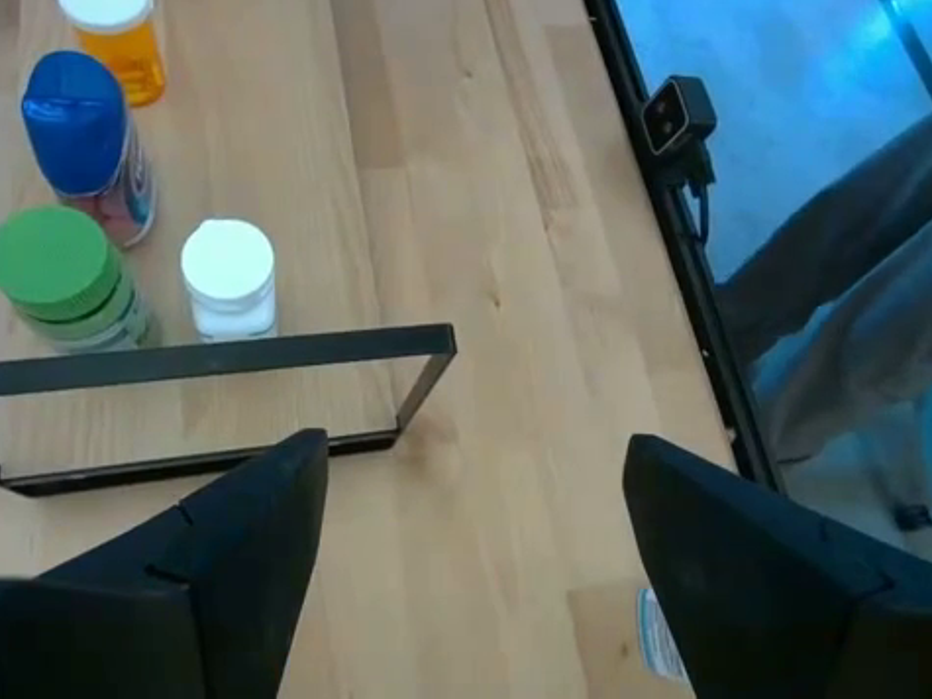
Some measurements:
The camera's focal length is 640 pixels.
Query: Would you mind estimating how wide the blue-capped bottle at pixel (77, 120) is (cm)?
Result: 4.5 cm.
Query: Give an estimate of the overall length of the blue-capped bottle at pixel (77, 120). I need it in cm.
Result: 9.5 cm.
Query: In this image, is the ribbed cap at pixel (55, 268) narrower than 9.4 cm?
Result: Yes.
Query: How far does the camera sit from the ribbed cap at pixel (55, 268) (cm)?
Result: 24.9 cm.
